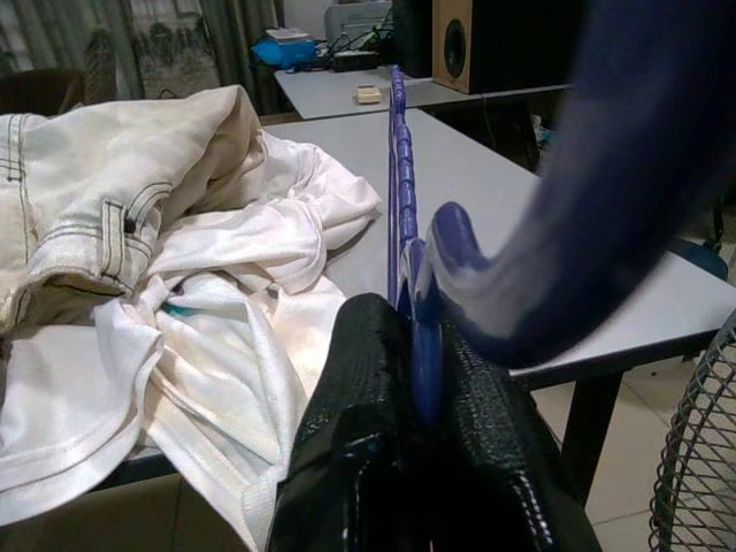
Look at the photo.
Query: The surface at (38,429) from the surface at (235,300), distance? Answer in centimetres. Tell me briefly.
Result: Roughly 11.0 cm.
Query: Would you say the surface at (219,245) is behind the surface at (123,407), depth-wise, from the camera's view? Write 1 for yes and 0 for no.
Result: 1
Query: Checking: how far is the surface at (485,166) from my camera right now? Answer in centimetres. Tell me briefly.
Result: 57.0 cm or so.
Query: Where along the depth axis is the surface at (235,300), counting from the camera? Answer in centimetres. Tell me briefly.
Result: 26.7 cm or so.
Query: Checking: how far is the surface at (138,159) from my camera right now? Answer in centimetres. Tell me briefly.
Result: Roughly 29.5 cm.
